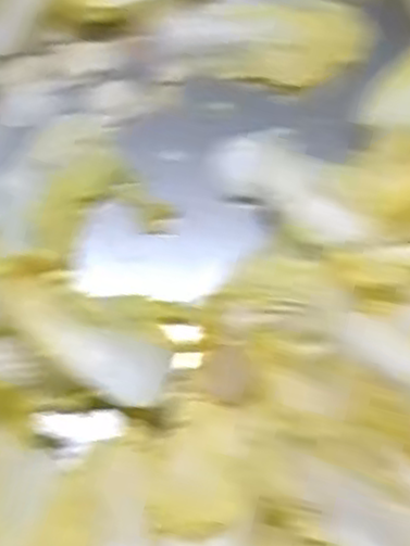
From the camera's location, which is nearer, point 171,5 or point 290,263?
point 290,263

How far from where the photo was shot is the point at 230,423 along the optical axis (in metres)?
0.435

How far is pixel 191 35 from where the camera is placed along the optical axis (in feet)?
2.023

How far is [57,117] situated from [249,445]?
0.297m

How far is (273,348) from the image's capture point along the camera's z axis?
444 millimetres

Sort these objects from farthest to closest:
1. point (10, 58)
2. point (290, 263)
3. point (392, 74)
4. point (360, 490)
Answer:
point (10, 58) → point (392, 74) → point (290, 263) → point (360, 490)

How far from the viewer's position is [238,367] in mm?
444

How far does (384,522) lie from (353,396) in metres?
0.067

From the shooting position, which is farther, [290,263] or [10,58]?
[10,58]

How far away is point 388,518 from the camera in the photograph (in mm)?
405

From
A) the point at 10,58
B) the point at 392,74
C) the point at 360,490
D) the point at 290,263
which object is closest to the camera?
the point at 360,490

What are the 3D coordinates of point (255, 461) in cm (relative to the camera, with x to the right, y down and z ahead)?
(2.7, 10.2, 42.6)

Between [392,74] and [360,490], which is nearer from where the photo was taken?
[360,490]

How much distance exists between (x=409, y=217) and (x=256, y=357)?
0.408ft

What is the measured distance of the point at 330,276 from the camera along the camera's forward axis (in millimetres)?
458

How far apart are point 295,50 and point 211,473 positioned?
333 millimetres

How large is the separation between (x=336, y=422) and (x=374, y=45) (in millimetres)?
300

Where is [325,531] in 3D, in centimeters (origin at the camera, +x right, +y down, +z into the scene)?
(6.3, 13.4, 40.7)

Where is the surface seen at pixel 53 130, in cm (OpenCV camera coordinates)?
(-11.0, -10.5, 58.6)

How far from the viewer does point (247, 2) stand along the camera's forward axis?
624 millimetres

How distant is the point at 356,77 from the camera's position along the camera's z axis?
22.22 inches

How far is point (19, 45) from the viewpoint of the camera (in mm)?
622

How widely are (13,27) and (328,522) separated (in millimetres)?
441
